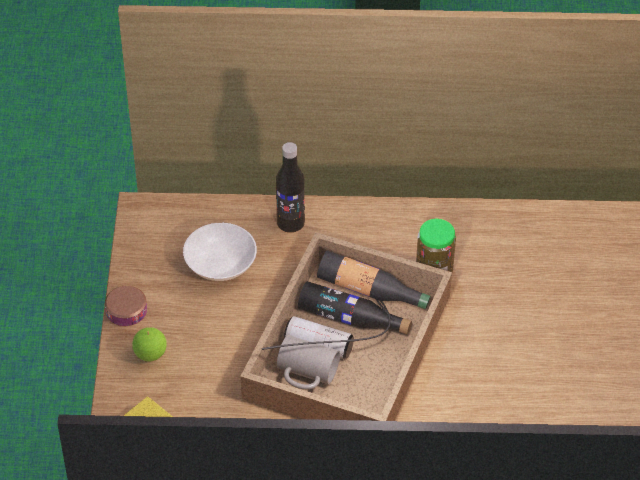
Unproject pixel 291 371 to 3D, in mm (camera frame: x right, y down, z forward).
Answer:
(-57, 261, 3659)

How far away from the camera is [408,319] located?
372.8 centimetres

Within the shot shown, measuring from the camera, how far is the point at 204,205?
156.96 inches

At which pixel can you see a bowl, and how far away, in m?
(219, 251), 3.896 m

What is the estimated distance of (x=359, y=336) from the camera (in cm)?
375.0

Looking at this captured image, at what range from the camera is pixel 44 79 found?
18.052 feet

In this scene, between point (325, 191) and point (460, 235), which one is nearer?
point (460, 235)

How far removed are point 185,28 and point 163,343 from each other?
2.521ft

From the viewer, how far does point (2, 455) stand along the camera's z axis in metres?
4.624

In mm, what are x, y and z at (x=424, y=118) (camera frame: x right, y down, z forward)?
(241, -280, 4252)

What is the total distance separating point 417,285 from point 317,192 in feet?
2.292

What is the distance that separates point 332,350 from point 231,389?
217 millimetres

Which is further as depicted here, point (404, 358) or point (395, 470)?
point (404, 358)

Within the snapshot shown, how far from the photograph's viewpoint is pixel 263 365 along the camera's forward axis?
3688mm

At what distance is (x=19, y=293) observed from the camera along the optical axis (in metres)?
4.965

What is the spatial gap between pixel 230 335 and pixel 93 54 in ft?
6.665

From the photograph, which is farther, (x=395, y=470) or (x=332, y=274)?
(x=332, y=274)

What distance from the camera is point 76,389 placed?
187.30 inches
